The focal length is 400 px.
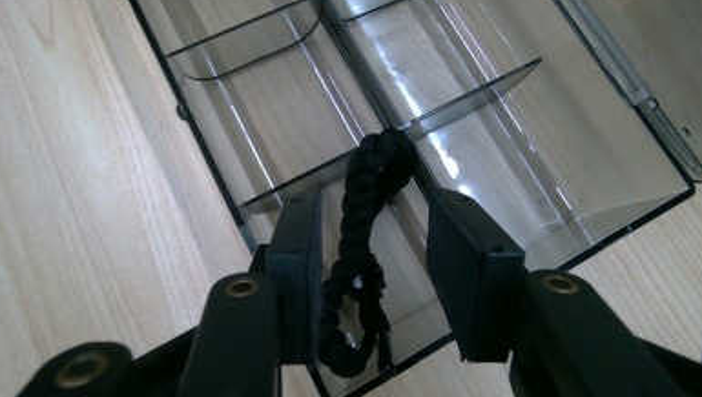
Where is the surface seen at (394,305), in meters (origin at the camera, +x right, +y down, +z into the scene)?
(0.016, 0.040, 0.151)

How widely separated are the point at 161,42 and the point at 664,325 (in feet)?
0.767

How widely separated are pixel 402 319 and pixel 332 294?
0.038 m

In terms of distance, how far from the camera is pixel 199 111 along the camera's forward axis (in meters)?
0.158

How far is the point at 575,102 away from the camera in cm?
17.6

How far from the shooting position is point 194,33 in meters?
0.164

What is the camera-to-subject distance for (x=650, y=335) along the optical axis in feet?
0.518

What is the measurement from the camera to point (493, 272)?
0.236ft

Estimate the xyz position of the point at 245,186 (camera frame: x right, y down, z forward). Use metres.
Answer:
(-0.041, -0.005, 0.154)

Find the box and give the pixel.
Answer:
[522, 146]

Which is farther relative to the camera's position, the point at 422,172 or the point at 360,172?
the point at 422,172

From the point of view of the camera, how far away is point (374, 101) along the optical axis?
16.5cm

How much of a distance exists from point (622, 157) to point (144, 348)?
20.6 cm

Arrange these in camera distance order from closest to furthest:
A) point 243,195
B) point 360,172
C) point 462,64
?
1. point 360,172
2. point 243,195
3. point 462,64

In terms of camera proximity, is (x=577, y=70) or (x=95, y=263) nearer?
(x=95, y=263)

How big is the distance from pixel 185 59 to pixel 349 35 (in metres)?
0.069

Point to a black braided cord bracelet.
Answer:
(369, 188)

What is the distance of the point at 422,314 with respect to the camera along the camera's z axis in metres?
0.150

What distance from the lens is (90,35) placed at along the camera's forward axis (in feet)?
0.528
